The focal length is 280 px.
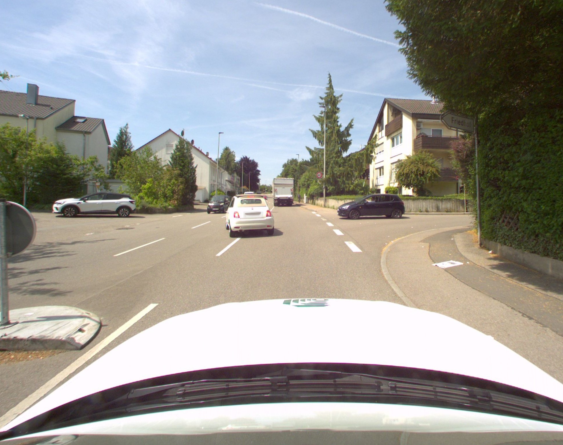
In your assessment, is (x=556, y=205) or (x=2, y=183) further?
(x=2, y=183)

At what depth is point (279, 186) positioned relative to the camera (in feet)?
116

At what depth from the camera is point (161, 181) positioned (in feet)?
84.5

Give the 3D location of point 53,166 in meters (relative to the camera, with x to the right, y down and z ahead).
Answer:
(-15.69, -3.89, 20.27)

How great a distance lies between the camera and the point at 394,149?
91.6 ft

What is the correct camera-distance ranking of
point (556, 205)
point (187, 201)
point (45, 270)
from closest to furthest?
1. point (556, 205)
2. point (45, 270)
3. point (187, 201)

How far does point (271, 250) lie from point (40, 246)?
292 inches

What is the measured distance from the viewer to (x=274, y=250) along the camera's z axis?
25.6ft

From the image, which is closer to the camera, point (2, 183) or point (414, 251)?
point (414, 251)

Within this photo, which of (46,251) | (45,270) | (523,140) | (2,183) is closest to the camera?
(523,140)

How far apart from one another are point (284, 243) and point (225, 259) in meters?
2.25

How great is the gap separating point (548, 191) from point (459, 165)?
17.6 ft

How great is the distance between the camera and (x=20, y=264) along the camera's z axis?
22.8 feet

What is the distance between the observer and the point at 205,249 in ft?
27.0

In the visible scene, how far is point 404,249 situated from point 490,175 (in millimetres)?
2603

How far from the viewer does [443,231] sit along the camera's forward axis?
968 centimetres

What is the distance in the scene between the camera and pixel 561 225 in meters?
3.89

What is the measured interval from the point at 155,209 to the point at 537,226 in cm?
2302

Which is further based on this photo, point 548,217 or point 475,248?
point 475,248

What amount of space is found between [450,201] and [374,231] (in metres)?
10.9

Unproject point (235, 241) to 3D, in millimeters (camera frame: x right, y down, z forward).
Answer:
(-1472, 574, 9450)

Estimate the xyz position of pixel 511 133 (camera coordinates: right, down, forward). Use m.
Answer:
(4.31, -1.63, 4.78)

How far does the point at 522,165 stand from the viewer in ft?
14.6
